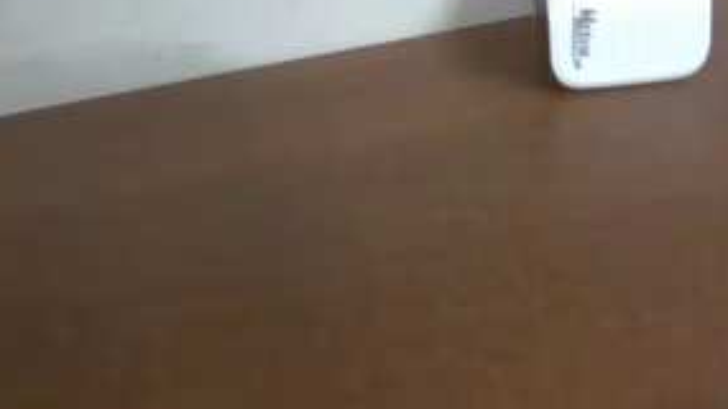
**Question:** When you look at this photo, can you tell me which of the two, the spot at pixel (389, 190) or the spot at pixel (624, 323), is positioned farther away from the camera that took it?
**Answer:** The spot at pixel (389, 190)

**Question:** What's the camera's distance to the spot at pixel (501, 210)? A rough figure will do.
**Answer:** 43 cm

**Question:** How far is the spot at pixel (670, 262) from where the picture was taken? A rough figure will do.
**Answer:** 38 cm

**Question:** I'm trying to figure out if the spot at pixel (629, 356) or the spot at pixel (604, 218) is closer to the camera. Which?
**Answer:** The spot at pixel (629, 356)

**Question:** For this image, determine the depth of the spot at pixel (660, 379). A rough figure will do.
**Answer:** 32 cm

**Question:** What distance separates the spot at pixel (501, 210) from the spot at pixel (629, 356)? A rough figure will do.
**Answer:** 11 cm

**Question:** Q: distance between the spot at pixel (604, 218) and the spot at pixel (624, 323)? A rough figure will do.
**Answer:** 7 cm

